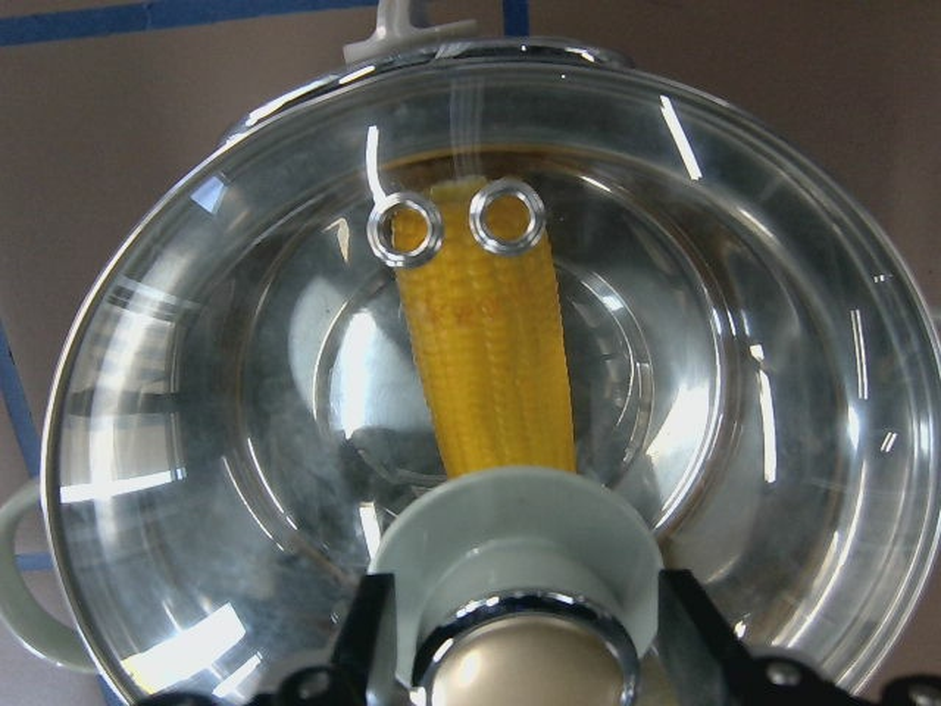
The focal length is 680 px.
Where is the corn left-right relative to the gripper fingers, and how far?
It's 1.0 centimeters left.
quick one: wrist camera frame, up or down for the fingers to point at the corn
That's a move up.
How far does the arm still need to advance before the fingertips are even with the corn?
Estimated 5.5 centimeters.
